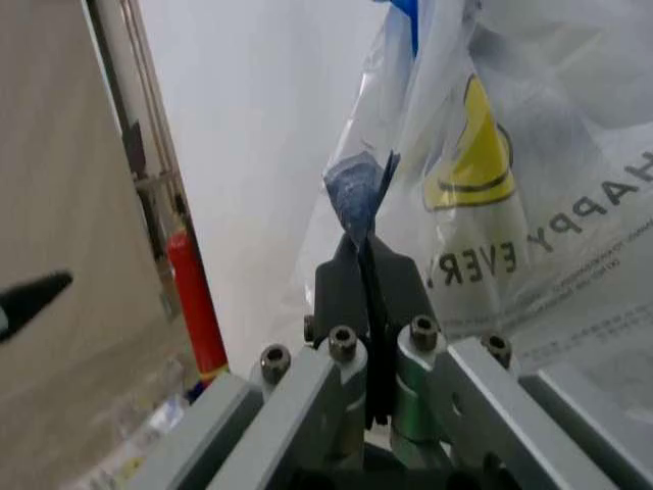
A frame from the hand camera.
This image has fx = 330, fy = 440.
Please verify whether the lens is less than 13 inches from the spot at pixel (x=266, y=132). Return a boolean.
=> False
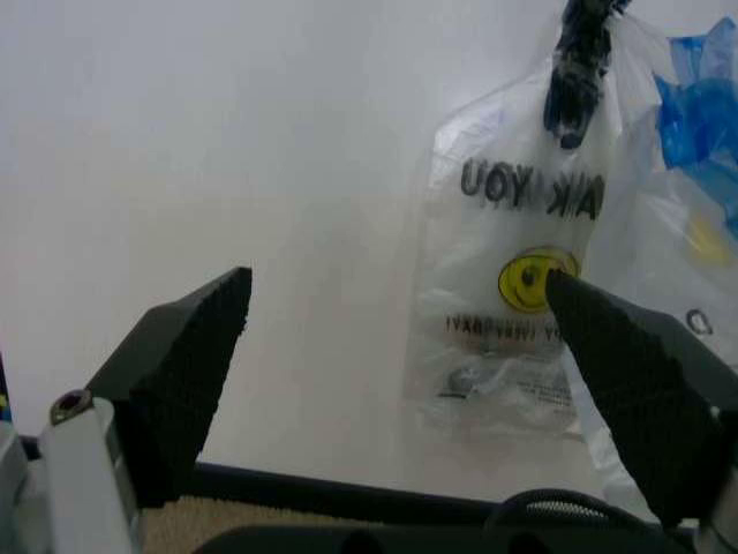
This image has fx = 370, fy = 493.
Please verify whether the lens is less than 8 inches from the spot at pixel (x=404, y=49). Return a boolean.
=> False
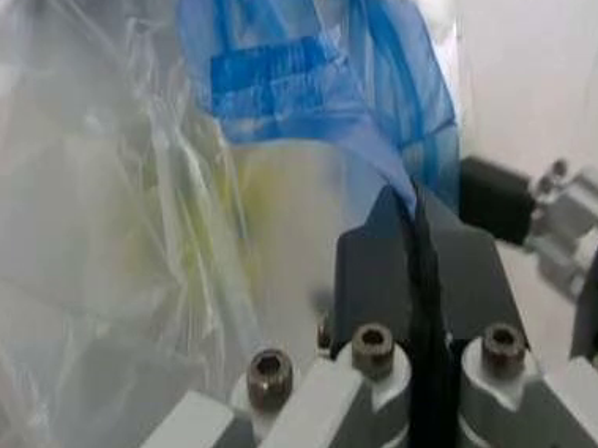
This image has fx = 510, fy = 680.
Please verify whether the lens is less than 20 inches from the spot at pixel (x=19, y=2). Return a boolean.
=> True
